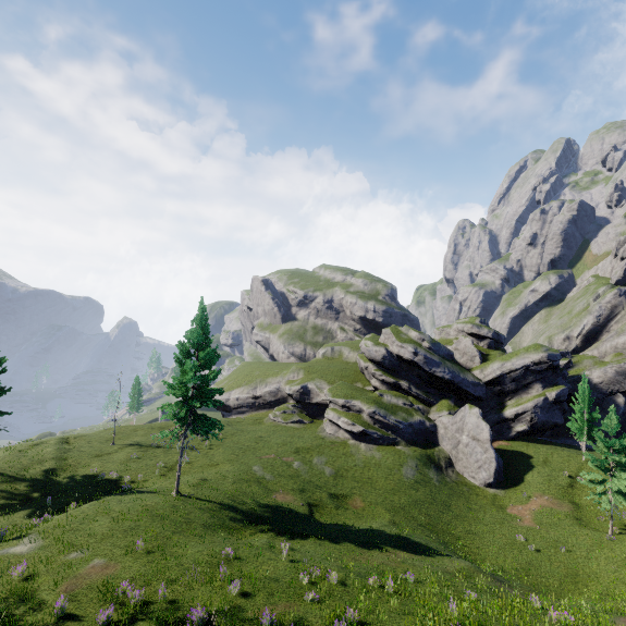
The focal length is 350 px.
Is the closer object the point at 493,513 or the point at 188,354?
the point at 188,354

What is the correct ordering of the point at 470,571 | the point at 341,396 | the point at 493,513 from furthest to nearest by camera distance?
the point at 341,396 > the point at 493,513 > the point at 470,571

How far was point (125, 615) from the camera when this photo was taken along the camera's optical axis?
1495 centimetres

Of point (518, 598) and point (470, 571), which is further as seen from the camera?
point (470, 571)

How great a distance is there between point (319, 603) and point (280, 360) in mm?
58467

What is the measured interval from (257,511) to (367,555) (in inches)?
360

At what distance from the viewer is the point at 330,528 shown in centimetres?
2706

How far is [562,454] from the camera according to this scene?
140ft

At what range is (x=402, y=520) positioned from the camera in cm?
3157

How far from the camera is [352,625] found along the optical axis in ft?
48.5

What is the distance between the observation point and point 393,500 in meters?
34.7

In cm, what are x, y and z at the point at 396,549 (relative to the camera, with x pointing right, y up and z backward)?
(615, -1728, -2538)

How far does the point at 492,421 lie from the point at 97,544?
48.0m

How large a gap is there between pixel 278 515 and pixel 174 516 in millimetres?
8015

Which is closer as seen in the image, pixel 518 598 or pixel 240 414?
pixel 518 598

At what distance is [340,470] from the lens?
38.6 meters

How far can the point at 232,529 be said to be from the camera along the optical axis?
24.1m

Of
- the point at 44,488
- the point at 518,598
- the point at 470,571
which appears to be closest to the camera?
the point at 518,598

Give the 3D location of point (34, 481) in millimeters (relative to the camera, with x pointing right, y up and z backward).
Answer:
(-23869, -14585, -30773)

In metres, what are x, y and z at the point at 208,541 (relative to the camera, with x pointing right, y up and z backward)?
(-6.40, -14.17, -21.83)

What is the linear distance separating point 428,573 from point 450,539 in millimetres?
11503

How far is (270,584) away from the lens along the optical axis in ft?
59.2

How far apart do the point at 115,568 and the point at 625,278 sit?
3490 inches
